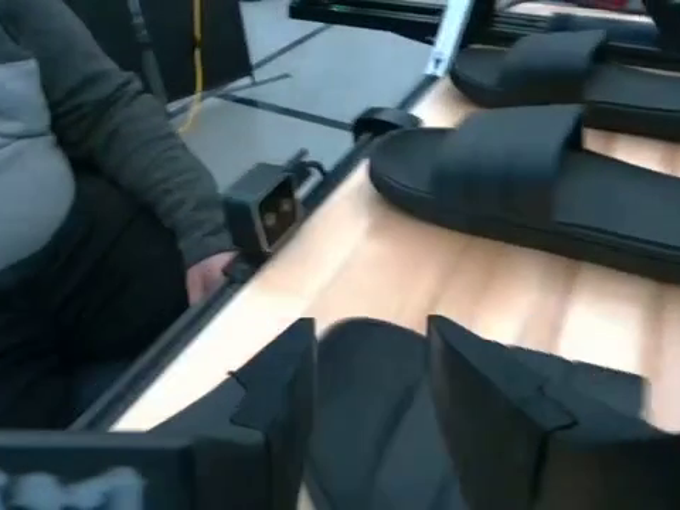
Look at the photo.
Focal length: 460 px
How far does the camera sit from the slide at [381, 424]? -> 22.0 cm
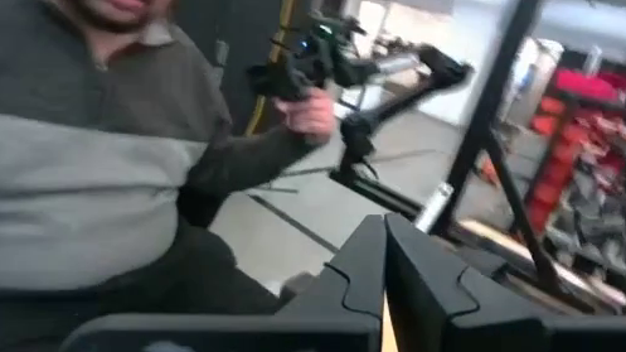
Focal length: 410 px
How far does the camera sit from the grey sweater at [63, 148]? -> 56.2 cm
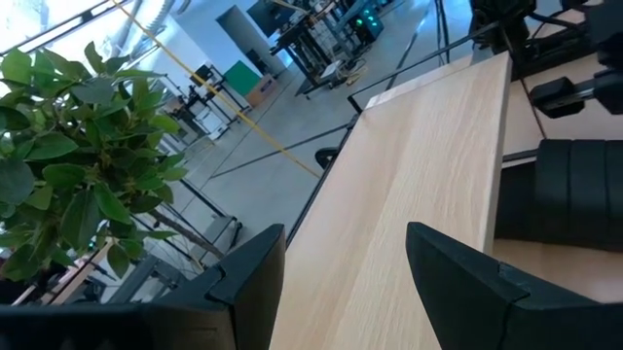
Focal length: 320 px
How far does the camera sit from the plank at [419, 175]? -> 28.1 cm
